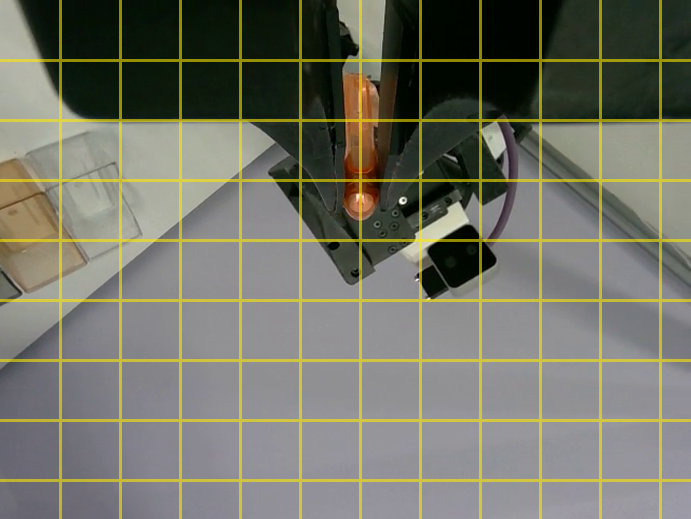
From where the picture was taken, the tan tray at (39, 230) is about 56.5 cm away.
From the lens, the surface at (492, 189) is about 28.8 cm away.
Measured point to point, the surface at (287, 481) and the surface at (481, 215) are 52.5 cm apart.
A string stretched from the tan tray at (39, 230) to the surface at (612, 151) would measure 88.1 cm.
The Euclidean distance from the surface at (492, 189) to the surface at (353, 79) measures 17.2 cm.
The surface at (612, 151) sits 70.7 cm from the camera.
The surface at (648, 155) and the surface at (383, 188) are 77.0 cm apart.
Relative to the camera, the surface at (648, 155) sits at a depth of 69.5 cm.
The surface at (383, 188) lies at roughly 12.1 cm from the camera.
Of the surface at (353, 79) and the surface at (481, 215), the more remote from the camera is the surface at (481, 215).
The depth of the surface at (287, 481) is 63.8 cm.
